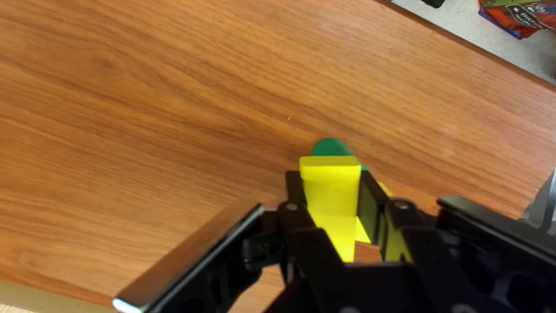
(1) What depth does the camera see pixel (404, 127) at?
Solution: 0.282m
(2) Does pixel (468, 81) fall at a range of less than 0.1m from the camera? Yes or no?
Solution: No
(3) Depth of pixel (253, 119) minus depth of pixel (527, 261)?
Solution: 0.172m
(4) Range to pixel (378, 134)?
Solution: 0.283m
